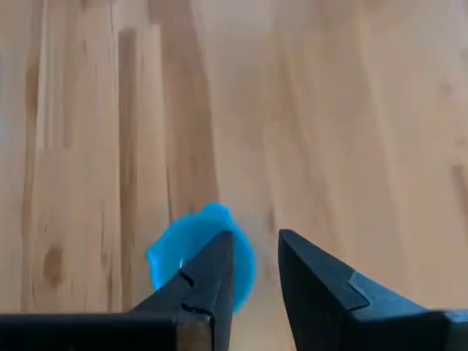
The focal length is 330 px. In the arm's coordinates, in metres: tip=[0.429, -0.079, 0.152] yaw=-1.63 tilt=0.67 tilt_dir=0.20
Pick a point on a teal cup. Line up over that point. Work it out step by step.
Teal cup: at (185, 238)
Spot straight below the gripper: (279, 266)
Offset right in the image: about -0.066 m
Offset up in the image: about 0.018 m
Image right, in the arm's axes = (cos(yaw), sin(yaw)) = (cos(-1.63), sin(-1.63)) = (-0.059, -0.998)
Image up, in the arm's axes = (-sin(yaw), cos(yaw)) = (0.998, -0.059)
Move = offset right * image right + offset up * image up = -0.066 * (-0.059, -0.998) + 0.018 * (0.998, -0.059) = (0.022, 0.065) m
Goal = tip + move = (0.429, -0.079) + (0.022, 0.065) = (0.451, -0.014) m
Distance to move = sqrt(0.022^2 + 0.065^2) = 0.069 m
Lined up before the move (within 0.02 m)? 0.069 >= 0.02, so no
